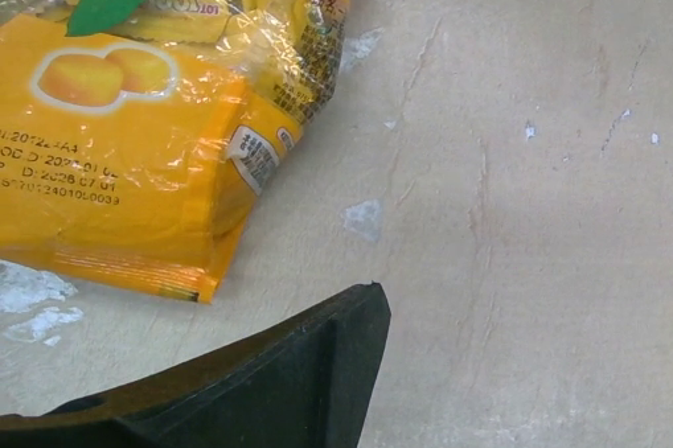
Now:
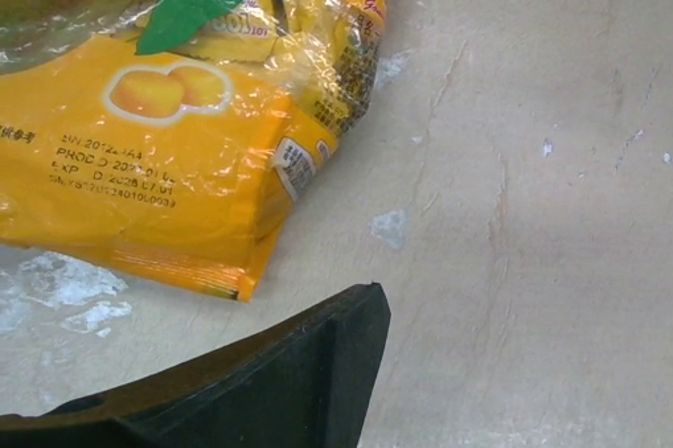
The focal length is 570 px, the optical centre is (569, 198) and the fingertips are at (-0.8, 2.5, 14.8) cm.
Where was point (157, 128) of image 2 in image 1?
[94, 117]
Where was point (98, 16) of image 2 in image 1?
out of view
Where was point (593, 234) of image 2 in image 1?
[579, 221]
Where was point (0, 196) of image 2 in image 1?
out of view
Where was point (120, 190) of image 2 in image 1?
[55, 188]
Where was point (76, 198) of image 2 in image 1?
[5, 198]
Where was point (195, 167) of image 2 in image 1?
[139, 160]
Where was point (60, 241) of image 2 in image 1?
out of view
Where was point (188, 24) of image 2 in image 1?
[126, 1]
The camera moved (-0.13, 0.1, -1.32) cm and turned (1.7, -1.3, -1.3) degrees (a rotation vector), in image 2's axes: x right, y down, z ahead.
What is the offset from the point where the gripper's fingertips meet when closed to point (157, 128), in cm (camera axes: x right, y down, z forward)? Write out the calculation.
In image 1: (94, 117)
Lens distortion: small
With the camera's turn undone = (94, 117) rotated by (-1.7, 1.3, 1.3) degrees = (119, 125)
Disparity in x = 119 − 157 = -38 px
Pixels from centre = 119 − 569 = -450 px
Depth = (focal length × move right − pixels from centre × move ahead) / disparity = (570 × (-0.13) − (-450) × (-1.32)) / (-38) = (-74.1 − 594) / (-38) = -668.1 / (-38) = 17.6 cm
Right of the camera ≈ -12.9 cm
Down from the camera ≈ -2.2 cm
Offset = (right, down, depth) − fingertips = (-12.9, -2.2, 17.6) − (-0.8, 2.5, 14.8) = (-12.1, -4.7, 2.8) cm
Between the fingers? no
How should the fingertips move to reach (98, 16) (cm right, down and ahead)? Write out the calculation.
In image 1: out of view, so can't triangulate
Depth ≈ 17.5 cm
Right of the camera ≈ -14.7 cm
Down from the camera ≈ -5.7 cm
Offset = (right, down, depth) − fingertips = (-14.7, -5.7, 17.5) − (-0.8, 2.5, 14.8) = (-13.9, -8.2, 2.7) cm
Between the fingers? no
